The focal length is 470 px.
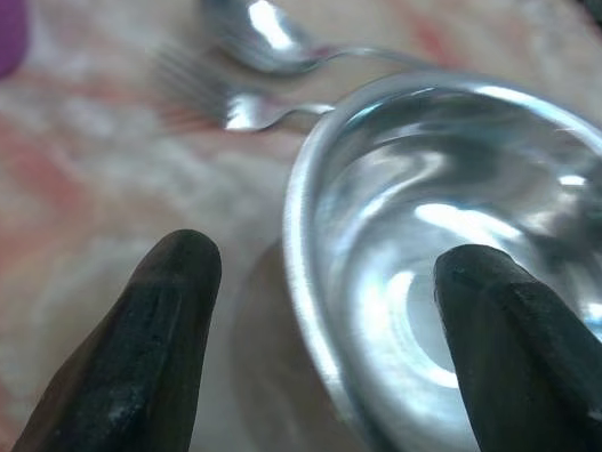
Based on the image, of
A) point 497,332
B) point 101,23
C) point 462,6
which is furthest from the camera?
point 462,6

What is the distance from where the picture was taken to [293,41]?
20.0 centimetres

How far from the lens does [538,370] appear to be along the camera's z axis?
63 millimetres

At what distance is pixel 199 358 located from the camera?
7.8 cm

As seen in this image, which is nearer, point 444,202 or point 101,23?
point 444,202

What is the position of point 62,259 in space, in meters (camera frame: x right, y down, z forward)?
(-0.073, 0.010, 0.139)

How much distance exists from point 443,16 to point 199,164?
0.188 m

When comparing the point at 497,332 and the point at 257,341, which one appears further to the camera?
the point at 257,341

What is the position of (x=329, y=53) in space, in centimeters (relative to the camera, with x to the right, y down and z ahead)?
(1.4, -8.2, 22.3)

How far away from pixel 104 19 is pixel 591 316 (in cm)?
22.5

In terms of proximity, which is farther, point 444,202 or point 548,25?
point 548,25

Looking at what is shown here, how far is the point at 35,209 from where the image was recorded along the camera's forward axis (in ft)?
0.475

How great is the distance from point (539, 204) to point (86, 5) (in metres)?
0.200

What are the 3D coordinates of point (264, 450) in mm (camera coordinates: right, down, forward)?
(-10, 62, 127)

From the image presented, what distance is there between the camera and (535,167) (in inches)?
6.35

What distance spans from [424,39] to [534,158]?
12.5cm

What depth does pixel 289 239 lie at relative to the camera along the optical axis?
0.359 feet

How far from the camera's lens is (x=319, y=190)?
125 millimetres

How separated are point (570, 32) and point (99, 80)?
0.296 meters

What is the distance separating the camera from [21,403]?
0.117 meters

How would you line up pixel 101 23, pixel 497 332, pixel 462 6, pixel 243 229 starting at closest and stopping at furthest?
pixel 497 332, pixel 243 229, pixel 101 23, pixel 462 6

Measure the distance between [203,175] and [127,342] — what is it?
0.369 feet

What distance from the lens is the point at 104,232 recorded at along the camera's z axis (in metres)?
0.148
